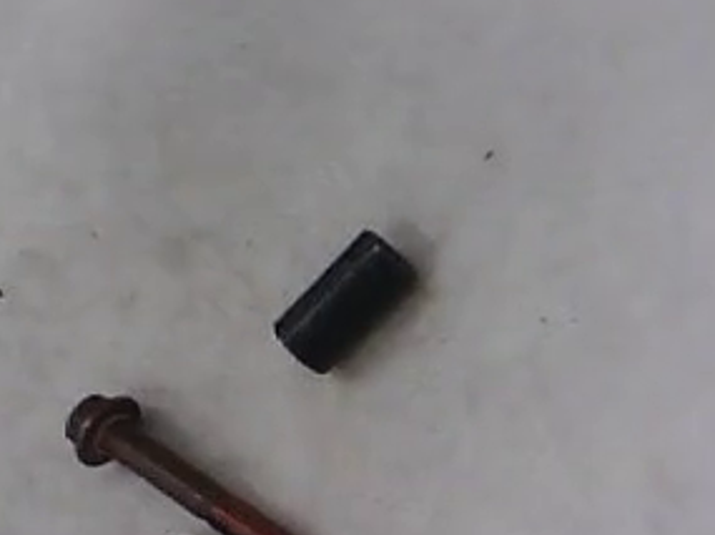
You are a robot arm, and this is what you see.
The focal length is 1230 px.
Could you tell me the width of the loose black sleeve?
Around 1.8 cm
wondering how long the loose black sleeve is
Around 3.5 cm
